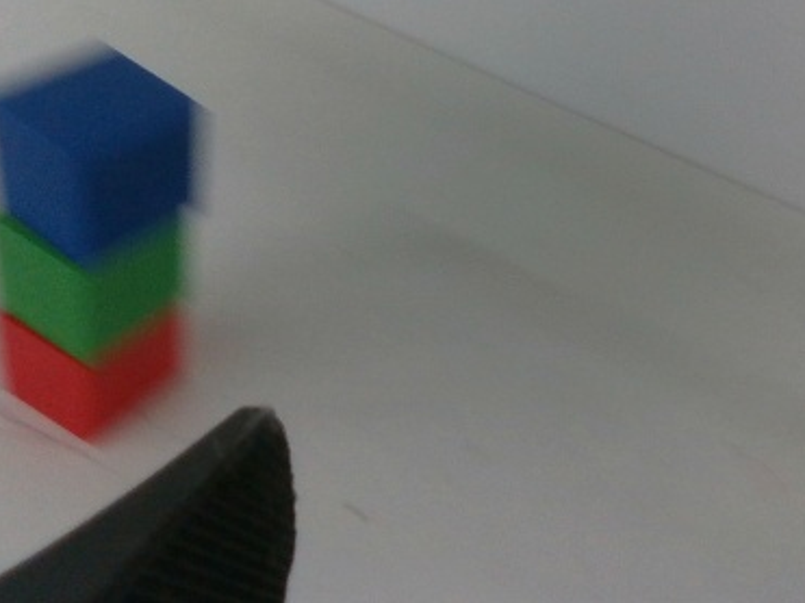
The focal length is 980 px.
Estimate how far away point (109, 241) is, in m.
0.360
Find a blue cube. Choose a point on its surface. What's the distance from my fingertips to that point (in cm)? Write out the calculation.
Where the fingertips would meet: at (593, 472), depth ≈ 11.9 cm
Blue cube: at (92, 124), depth ≈ 34.0 cm
Forward = object depth − fingertip depth = 34.0 − 11.9 = 22.1 cm
Right of the fingertips ≈ -16.1 cm
Down from the fingertips ≈ -6.1 cm
Total distance = √(forward² + right² + down²) = √(22.1² + (-16.1)² + (-6.1)²) = 28.0 cm
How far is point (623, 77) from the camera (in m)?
0.655
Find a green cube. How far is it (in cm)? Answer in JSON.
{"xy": [83, 302], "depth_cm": 36.5}
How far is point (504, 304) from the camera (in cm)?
52.4
